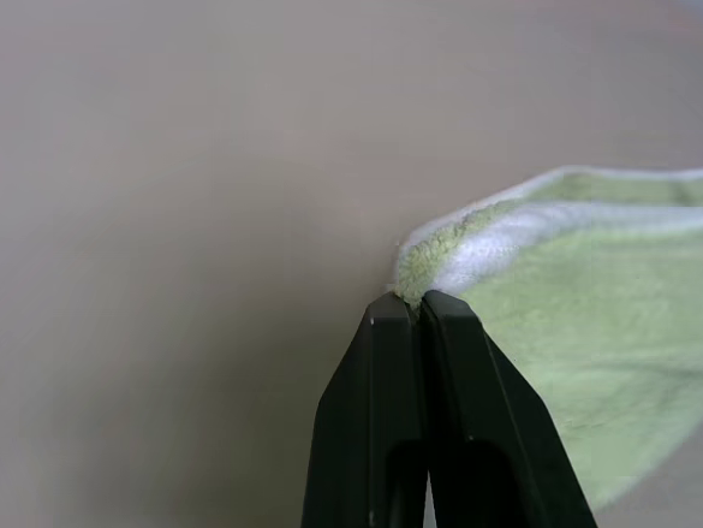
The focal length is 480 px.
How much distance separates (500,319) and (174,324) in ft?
0.288

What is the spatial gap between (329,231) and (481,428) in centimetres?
11.3

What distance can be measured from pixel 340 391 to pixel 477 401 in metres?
0.019

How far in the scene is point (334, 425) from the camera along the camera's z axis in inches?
2.47

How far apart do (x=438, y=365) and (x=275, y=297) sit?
86 mm

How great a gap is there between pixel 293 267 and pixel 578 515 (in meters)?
0.115

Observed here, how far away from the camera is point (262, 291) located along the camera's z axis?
148mm

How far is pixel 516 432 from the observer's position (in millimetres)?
60

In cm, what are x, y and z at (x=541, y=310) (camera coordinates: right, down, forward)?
(4.5, 1.1, 11.2)

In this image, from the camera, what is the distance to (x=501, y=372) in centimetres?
6.9

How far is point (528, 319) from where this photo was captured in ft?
0.365

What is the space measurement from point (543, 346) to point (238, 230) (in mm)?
103

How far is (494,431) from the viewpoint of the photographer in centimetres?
6.0

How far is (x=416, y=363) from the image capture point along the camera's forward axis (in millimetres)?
69

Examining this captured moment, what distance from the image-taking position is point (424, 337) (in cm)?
7.9

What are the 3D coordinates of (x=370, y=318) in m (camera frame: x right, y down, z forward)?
(0.003, 0.009, 0.077)

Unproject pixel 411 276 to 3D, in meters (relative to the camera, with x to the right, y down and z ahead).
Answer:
(0.015, 0.003, 0.120)

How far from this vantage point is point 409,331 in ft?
0.246
